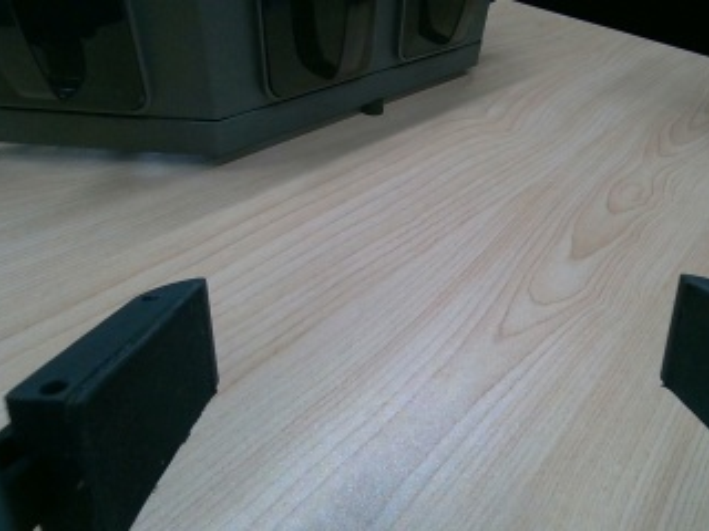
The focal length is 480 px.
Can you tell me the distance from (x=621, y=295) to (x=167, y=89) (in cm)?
23.8

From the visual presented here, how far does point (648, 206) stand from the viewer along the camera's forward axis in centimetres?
27.3

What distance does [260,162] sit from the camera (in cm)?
28.7

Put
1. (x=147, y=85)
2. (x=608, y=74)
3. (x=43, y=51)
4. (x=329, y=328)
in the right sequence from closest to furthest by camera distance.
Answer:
(x=329, y=328) < (x=43, y=51) < (x=147, y=85) < (x=608, y=74)

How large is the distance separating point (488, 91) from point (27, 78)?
31.7 cm

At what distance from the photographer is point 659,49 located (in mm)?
536

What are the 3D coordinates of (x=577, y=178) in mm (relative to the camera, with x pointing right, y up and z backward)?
(141, 55, -294)

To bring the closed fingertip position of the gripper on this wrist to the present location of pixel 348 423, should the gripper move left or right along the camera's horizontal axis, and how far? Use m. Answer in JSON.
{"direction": "left", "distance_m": 0.019}

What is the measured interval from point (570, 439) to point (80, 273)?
0.663 feet

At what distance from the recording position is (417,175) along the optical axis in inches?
11.24

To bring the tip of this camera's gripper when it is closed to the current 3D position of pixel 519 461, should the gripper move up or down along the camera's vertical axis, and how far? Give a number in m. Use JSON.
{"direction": "down", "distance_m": 0.055}

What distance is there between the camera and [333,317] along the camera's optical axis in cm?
19.6

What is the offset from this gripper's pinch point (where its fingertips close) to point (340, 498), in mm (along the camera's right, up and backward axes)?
(-22, -61, -28)

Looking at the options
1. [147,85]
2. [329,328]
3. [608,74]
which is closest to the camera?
[329,328]

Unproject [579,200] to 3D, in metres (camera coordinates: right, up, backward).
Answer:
(0.132, 0.039, -0.274)

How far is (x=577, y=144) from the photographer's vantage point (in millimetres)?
331

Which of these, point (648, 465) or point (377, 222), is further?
point (377, 222)

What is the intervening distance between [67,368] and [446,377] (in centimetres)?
13.3

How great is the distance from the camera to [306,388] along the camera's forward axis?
0.169 meters

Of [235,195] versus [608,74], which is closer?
[235,195]

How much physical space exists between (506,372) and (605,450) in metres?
0.041

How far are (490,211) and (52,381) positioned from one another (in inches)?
9.11

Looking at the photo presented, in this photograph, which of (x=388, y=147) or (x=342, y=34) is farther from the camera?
(x=388, y=147)

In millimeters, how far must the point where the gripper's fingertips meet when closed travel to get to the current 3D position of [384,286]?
98

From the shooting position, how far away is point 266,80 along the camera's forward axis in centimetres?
26.1

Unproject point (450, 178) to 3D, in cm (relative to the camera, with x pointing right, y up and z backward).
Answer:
(5.8, 5.3, -28.6)

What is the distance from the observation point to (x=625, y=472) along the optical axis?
14.8cm
